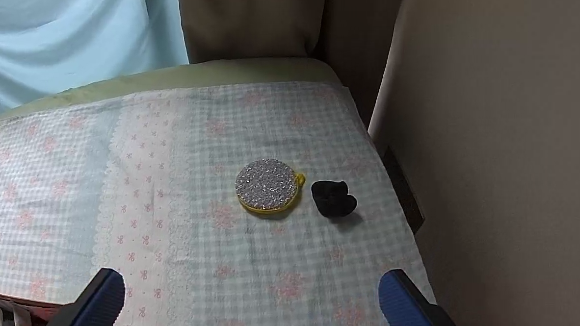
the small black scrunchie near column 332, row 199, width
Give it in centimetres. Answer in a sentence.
The span of the small black scrunchie near column 332, row 199 from edge to edge is 6.2 centimetres.
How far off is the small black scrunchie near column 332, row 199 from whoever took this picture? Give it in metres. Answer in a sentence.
The depth of the small black scrunchie near column 332, row 199 is 0.435 metres.
